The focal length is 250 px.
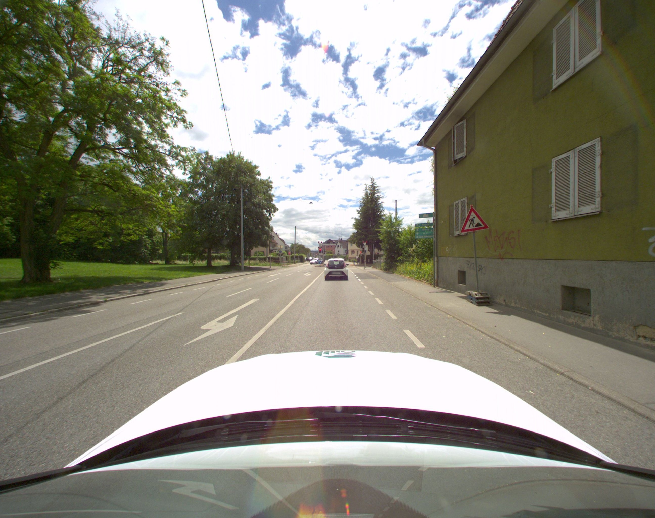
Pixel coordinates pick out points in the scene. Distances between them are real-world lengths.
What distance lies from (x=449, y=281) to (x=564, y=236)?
18.1 feet

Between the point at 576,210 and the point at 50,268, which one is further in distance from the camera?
the point at 50,268

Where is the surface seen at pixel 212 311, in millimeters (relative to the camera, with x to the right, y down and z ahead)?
(-3533, 1556, 7217)

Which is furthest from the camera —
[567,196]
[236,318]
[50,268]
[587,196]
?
[50,268]

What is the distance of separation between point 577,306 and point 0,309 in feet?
52.7

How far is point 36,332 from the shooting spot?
5.44m

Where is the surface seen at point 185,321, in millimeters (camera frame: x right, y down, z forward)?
(-3696, 1583, 6180)

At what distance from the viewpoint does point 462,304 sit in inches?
295

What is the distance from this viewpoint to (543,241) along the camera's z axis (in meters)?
5.61

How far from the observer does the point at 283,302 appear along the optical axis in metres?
8.51

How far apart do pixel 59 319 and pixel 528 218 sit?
1286cm

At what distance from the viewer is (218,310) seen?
728 centimetres

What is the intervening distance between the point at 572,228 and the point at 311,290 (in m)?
8.89

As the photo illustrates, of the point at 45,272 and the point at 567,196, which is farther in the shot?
the point at 45,272

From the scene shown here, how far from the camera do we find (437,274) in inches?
452

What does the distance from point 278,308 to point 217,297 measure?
3806 millimetres

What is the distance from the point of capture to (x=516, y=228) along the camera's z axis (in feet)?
21.2

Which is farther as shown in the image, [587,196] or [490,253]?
[490,253]

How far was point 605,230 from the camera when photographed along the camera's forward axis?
14.1 ft

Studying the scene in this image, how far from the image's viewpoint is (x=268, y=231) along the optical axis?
34.4 metres

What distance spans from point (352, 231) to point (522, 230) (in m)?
46.5

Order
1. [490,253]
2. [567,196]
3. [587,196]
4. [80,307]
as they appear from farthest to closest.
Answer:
[80,307]
[490,253]
[567,196]
[587,196]

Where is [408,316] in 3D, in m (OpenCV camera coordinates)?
(1.97, 1.49, 6.32)
